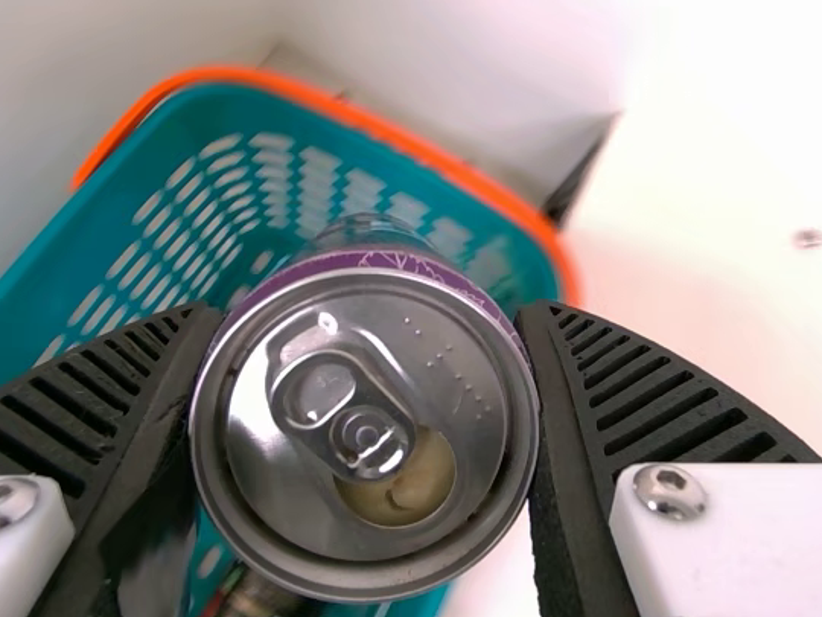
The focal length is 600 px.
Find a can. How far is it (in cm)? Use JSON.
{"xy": [364, 433], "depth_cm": 9.1}
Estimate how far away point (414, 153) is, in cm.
36.3
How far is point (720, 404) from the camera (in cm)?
8.4
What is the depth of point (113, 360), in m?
0.096
